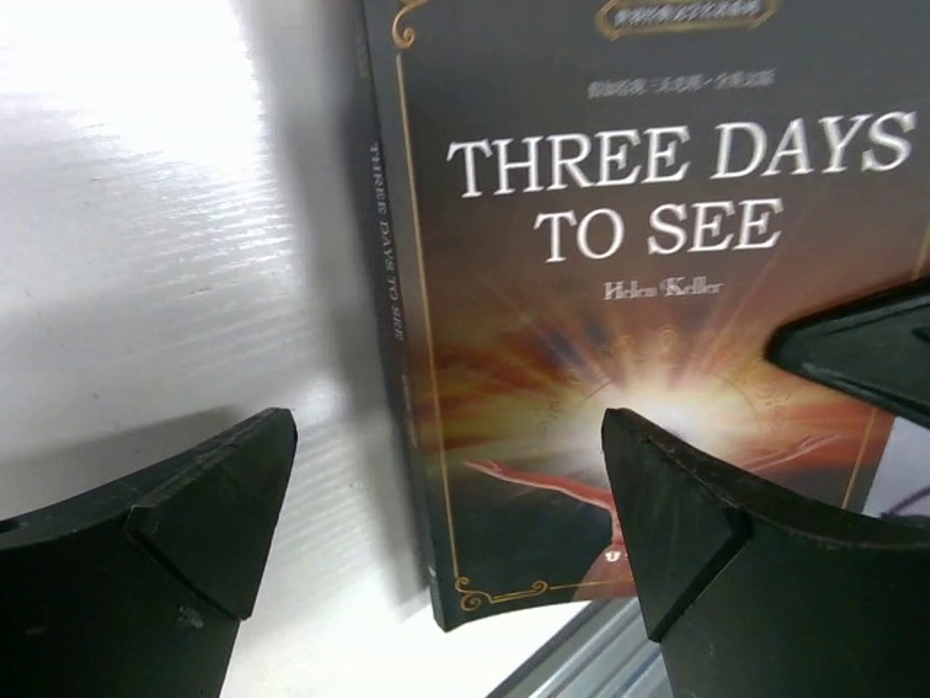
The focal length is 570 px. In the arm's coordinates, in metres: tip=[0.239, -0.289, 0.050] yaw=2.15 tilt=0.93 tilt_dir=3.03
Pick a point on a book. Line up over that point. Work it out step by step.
Book: pixel (634, 185)
Where the gripper would land: (417, 407)
Offset right in the image ≈ 0.035 m
Offset up in the image ≈ 0.059 m
Image right, in the arm's axes = (cos(yaw), sin(yaw)) = (cos(2.15), sin(2.15)) = (-0.547, 0.837)
Image up, in the arm's axes = (-sin(yaw), cos(yaw)) = (-0.837, -0.547)
Move = offset right * image right + offset up * image up = 0.035 * (-0.547, 0.837) + 0.059 * (-0.837, -0.547) = (-0.069, -0.003) m
Goal = tip + move = (0.239, -0.289) + (-0.069, -0.003) = (0.170, -0.292) m
Distance to move = sqrt((-0.069)^2 + (-0.003)^2) = 0.069 m
Lined up before the move (within 0.02 m)? 0.069 >= 0.02, so no
